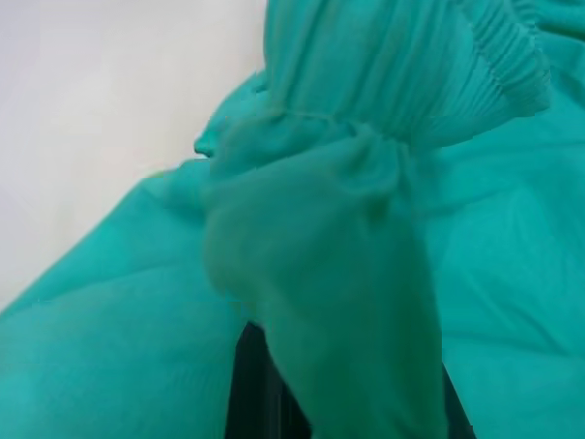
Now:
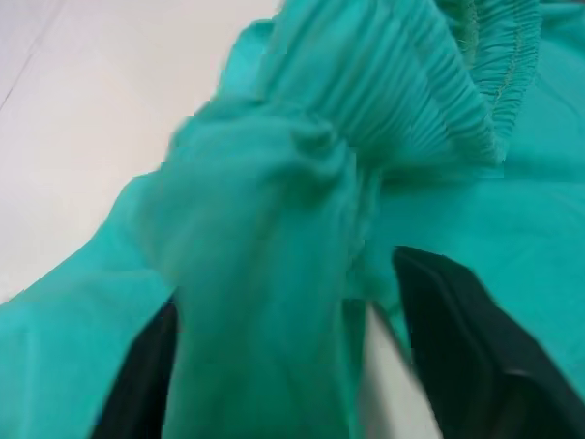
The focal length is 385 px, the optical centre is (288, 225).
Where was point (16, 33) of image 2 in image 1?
out of view
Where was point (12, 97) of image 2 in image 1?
out of view
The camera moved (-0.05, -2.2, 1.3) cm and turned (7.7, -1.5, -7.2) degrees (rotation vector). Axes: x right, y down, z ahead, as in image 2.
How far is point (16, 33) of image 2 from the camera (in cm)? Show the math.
In image 1: out of view, so can't triangulate
Estimated depth ≈ 34.7 cm
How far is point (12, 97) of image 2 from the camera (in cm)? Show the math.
In image 1: out of view, so can't triangulate
Estimated depth ≈ 28.7 cm
